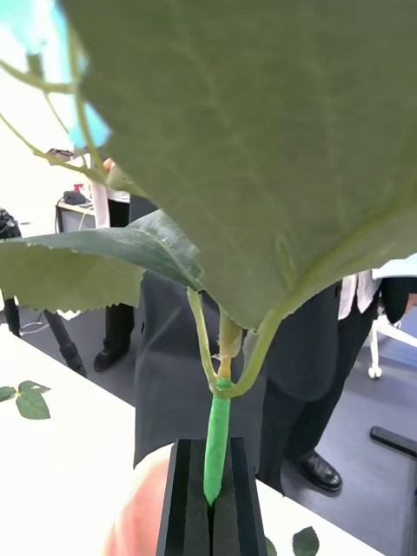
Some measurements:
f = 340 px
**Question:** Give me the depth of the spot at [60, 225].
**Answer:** The camera is 248.4 centimetres from the spot at [60, 225].

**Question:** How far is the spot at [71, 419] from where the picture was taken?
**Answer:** 54.6 centimetres from the camera.

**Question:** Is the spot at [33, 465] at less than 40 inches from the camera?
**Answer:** Yes.

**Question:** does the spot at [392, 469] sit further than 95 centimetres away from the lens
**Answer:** Yes.

